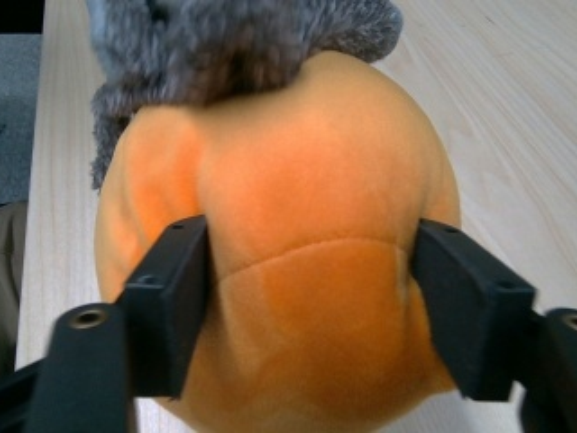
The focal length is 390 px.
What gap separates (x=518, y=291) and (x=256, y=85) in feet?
0.217

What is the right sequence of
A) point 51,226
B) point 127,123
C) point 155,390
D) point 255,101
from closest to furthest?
1. point 155,390
2. point 255,101
3. point 127,123
4. point 51,226

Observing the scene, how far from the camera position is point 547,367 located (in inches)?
2.48

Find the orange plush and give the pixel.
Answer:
[294,181]

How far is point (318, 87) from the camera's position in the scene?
9.0 centimetres

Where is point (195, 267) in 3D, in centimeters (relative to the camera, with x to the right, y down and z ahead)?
(-1.8, 1.0, 7.6)

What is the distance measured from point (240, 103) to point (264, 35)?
0.016 metres

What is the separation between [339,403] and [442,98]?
0.237 meters

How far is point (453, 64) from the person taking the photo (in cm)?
28.7

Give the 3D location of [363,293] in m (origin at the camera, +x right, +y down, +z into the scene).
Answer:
(0.015, 0.016, 0.080)

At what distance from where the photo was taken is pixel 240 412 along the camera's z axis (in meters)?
0.082

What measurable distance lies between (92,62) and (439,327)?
284 millimetres

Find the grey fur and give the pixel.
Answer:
(231, 46)

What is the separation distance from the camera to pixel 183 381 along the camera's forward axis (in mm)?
71

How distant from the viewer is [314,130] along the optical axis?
0.275 feet

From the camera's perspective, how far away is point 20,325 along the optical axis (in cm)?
16.5

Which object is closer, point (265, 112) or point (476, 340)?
point (476, 340)

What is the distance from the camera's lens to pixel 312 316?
79mm

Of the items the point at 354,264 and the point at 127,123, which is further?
the point at 127,123
